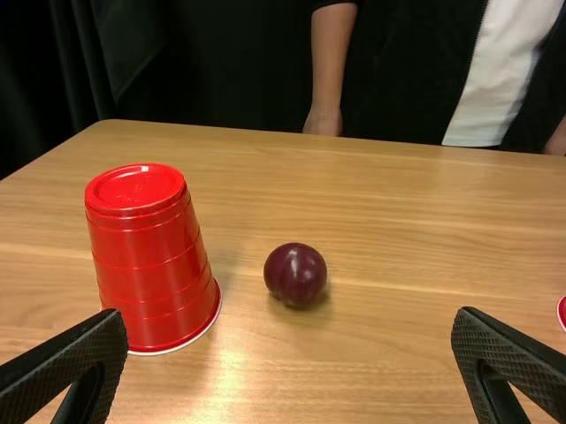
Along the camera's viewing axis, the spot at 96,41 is 57.2cm out.
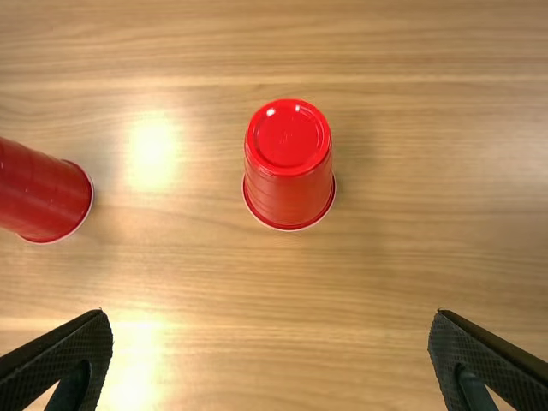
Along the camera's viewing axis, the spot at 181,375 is 30.6cm out.
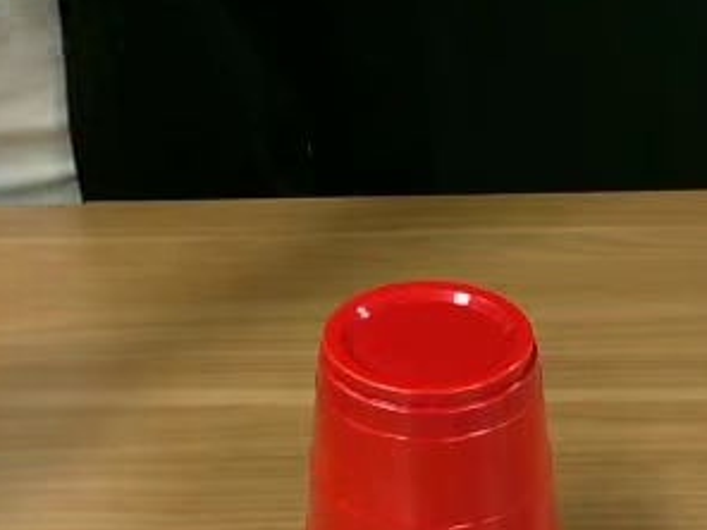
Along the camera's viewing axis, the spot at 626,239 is 56.3cm out.
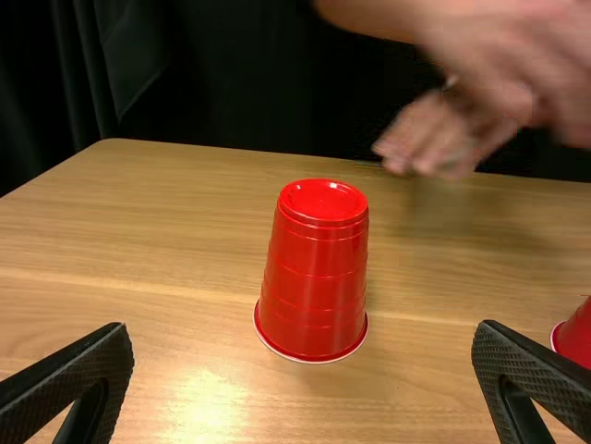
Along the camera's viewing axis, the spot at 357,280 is 24.4cm out.
